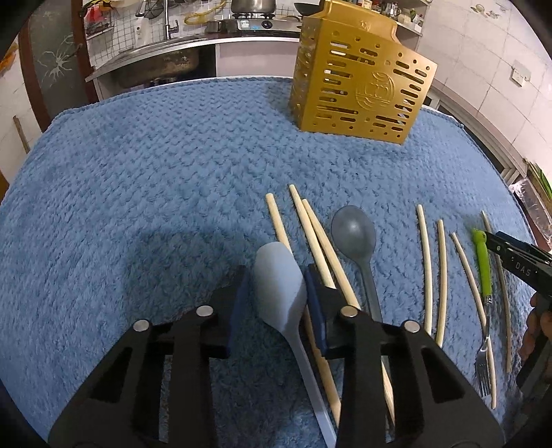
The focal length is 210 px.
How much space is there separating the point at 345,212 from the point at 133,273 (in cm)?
15.4

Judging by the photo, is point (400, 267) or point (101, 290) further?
point (400, 267)

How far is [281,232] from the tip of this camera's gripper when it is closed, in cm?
2.9

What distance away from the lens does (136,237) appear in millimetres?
131

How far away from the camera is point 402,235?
0.156 m

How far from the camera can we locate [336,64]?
0.519 ft

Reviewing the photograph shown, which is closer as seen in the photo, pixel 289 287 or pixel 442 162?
pixel 289 287

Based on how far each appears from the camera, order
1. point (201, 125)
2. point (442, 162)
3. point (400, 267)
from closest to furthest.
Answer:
point (400, 267), point (201, 125), point (442, 162)

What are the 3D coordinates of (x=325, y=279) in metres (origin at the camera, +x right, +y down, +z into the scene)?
(0.030, 0.036, 0.124)

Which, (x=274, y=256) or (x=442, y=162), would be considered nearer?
(x=274, y=256)

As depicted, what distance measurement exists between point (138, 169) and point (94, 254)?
91 millimetres

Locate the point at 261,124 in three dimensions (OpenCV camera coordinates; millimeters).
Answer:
(-15, -107, 222)

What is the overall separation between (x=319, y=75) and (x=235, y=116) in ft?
0.361

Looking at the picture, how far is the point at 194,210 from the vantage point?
0.489 feet

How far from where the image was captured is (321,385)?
3.57 inches

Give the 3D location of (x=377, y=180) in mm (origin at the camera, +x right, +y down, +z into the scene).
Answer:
(100, -38, 189)

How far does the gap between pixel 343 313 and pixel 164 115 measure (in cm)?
28.7

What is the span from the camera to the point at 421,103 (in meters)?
0.188

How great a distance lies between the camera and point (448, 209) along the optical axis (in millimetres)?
182

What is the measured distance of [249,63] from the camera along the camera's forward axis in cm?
85.4

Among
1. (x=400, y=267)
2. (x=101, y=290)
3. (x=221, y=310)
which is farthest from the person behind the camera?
(x=400, y=267)

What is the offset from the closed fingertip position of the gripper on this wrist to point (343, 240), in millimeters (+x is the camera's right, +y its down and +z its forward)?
(47, -21, 9)

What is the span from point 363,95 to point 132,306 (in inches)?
10.85

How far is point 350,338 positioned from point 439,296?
0.126m

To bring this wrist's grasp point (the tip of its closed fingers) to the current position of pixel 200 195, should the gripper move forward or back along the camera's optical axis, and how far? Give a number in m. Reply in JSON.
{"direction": "forward", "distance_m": 0.027}

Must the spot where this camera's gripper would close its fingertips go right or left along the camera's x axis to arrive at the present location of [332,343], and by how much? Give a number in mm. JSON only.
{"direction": "right", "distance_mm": 19}

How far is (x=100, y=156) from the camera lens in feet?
0.581
